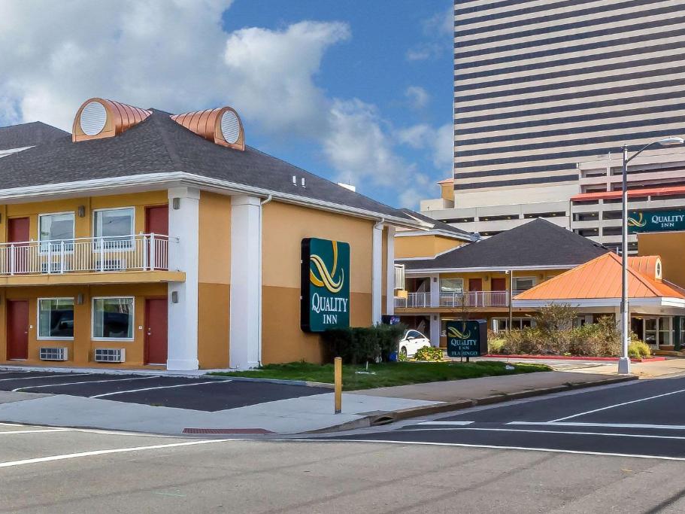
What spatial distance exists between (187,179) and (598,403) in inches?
500

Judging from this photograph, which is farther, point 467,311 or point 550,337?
point 467,311

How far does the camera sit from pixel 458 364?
96.2 ft

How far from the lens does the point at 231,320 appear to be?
2779 centimetres

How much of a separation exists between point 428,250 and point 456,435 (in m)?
44.8

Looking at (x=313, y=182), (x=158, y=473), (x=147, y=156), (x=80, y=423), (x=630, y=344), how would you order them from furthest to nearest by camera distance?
(x=630, y=344) > (x=313, y=182) > (x=147, y=156) > (x=80, y=423) > (x=158, y=473)

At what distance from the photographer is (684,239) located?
54.9m

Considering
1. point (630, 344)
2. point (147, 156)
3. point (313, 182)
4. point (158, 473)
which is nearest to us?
point (158, 473)

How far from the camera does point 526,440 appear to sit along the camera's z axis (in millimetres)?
13399

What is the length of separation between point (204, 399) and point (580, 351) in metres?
28.4

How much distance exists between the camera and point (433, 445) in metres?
13.0

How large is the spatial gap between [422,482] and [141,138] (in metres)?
21.7

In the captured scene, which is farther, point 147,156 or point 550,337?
point 550,337

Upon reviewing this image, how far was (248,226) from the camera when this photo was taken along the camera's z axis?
27.6 metres

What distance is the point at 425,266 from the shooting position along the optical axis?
187ft

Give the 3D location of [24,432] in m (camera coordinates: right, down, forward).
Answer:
(-5.16, 2.84, 14.39)

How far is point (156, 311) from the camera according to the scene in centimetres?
2726

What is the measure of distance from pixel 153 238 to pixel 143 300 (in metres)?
2.83

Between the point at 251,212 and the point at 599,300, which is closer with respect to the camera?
the point at 251,212

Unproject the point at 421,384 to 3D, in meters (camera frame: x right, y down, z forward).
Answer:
(2.08, 3.36, 23.18)

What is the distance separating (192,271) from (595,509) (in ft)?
63.2

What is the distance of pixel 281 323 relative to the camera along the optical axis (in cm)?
2906

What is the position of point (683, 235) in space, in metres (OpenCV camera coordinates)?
(21.27, -1.36, 54.77)
